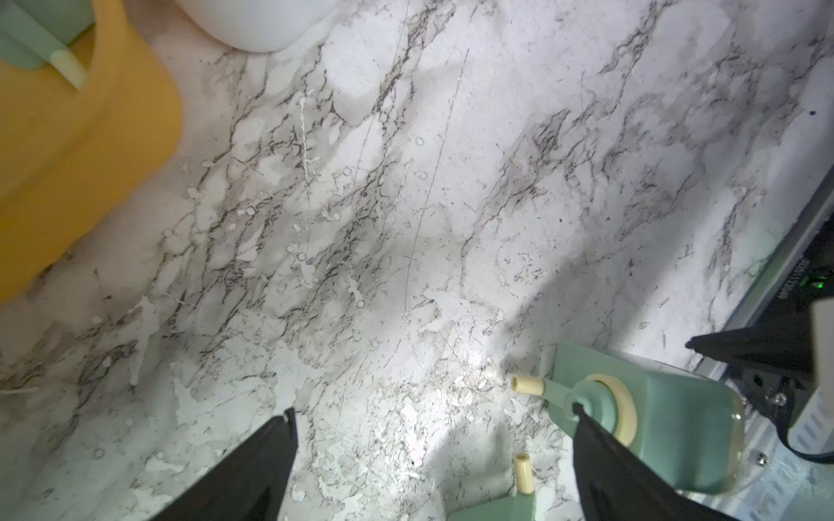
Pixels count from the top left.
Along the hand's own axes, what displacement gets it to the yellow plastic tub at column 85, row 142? left: 13.9 centimeters, up: 7.6 centimeters, forward: 6.5 centimeters
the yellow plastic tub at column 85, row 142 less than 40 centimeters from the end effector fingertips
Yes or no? yes
